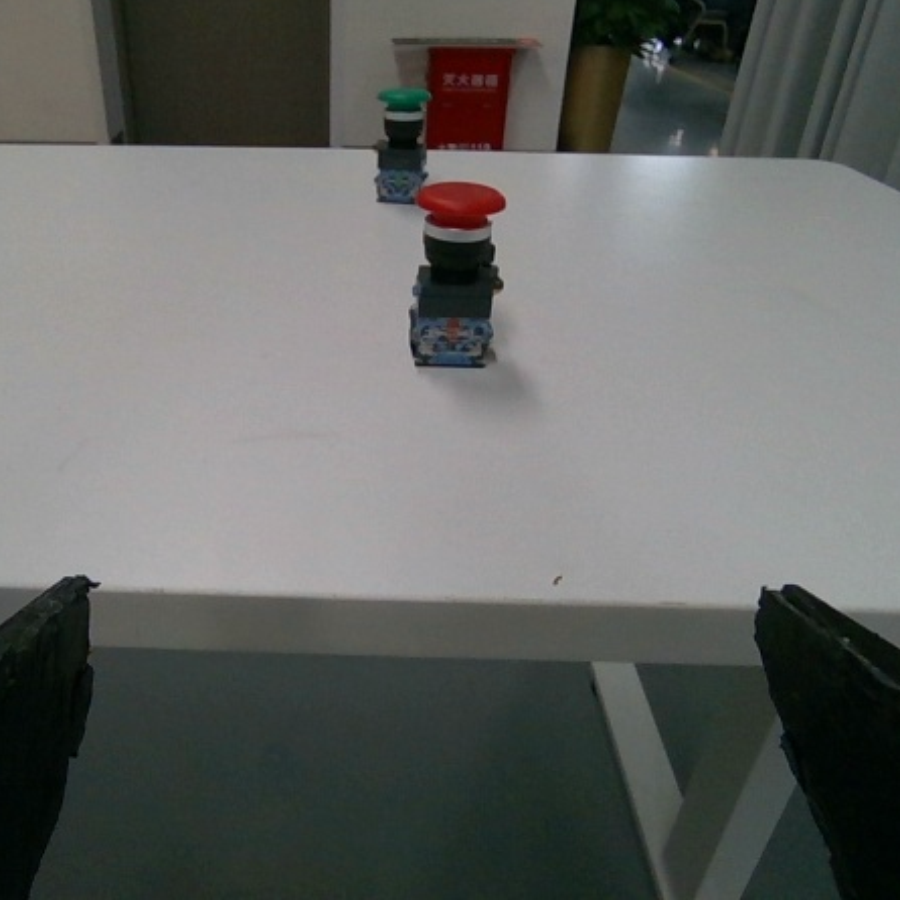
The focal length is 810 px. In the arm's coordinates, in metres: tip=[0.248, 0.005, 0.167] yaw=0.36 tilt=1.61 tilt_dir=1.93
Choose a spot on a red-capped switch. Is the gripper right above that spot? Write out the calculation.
Red-capped switch: at (458, 272)
Spot straight below the gripper: below the picture
Error right in the picture ≈ 0.038 m
Error up in the picture ≈ 0.261 m
Picture right, in the arm's axes = (cos(yaw), sin(yaw)) = (cos(0.36), sin(0.36)) = (0.936, 0.352)
Picture up, in the arm's axes = (-sin(yaw), cos(yaw)) = (-0.352, 0.936)
Move = error right * picture right + error up * picture up = 0.038 * (0.936, 0.352) + 0.261 * (-0.352, 0.936) = (-0.056, 0.258) m
New position = tip + move = (0.248, 0.005) + (-0.056, 0.258) = (0.192, 0.263) m
Distance to move = sqrt((-0.056)^2 + 0.258^2) = 0.264 m
Lined up (within 0.02 m)? 0.264 >= 0.02, so no
